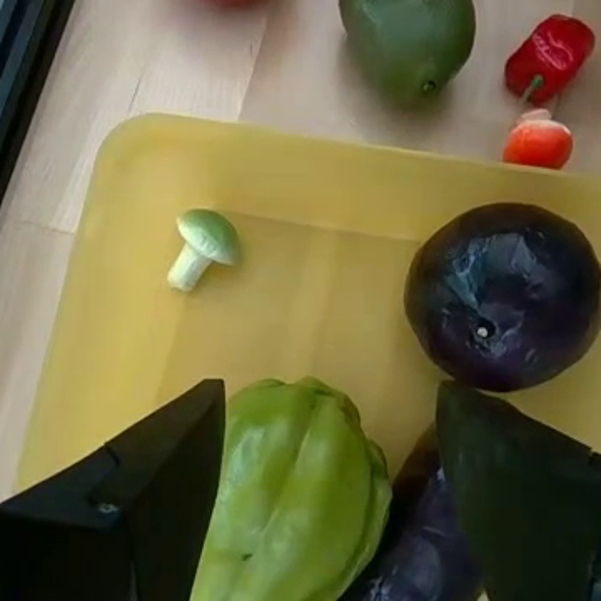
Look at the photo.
Prompt: If columns are counted from the image's left edge, is the eggplant's column number minus the green pepper at (291, 491)'s negative or positive?
Response: positive

Prompt: Does a leftward nudge carry the eggplant away from the centre or toward the centre of the image?
Response: toward the centre

